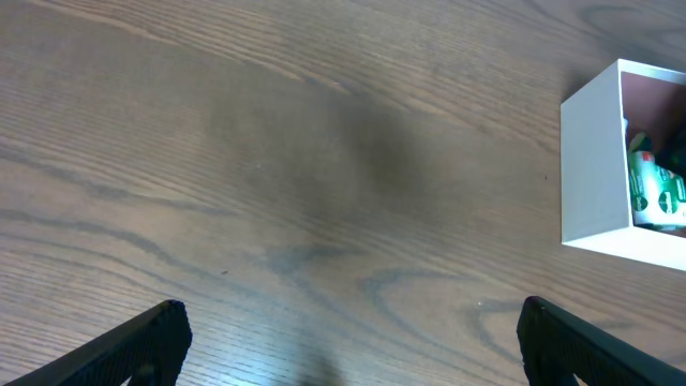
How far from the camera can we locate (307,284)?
353 millimetres

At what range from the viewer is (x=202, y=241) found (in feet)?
1.159

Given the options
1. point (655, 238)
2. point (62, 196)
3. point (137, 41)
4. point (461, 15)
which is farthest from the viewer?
point (461, 15)

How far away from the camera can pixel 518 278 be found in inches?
14.95

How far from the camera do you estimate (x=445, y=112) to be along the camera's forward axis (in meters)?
0.431

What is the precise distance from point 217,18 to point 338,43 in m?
0.155

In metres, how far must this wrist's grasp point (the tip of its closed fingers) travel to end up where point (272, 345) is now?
0.272

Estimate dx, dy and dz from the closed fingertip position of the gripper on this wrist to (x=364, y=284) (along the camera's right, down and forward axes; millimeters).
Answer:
(20, 60, 264)

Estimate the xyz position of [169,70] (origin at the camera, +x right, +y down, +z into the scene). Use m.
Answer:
(-0.208, -0.145, 0.405)

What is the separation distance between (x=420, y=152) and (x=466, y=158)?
57mm

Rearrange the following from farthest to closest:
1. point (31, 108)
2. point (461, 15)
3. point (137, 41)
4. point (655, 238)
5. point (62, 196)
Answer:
point (461, 15)
point (137, 41)
point (31, 108)
point (62, 196)
point (655, 238)

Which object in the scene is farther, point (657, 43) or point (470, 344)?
point (657, 43)

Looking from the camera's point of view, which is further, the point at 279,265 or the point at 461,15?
the point at 461,15

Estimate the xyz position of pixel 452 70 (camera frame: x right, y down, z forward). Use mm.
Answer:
(138, -161, 451)

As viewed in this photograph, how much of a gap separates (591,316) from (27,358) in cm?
55.5

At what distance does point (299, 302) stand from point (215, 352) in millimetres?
89

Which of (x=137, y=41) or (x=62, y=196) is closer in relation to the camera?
(x=62, y=196)

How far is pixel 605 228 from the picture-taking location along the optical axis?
0.336 metres

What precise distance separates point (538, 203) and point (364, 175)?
209 millimetres

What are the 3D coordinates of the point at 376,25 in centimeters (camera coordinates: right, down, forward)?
(4.0, -22.3, 46.0)

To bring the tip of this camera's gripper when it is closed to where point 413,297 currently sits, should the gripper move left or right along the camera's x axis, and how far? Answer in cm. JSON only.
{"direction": "right", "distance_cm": 7.0}

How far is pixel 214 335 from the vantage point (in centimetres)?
33.0

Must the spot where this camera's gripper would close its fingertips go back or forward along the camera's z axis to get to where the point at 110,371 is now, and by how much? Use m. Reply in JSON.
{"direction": "back", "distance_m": 0.029}

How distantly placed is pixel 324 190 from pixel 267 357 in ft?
0.577

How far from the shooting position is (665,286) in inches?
15.55

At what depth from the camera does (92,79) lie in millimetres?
390

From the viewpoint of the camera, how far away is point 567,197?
399 millimetres
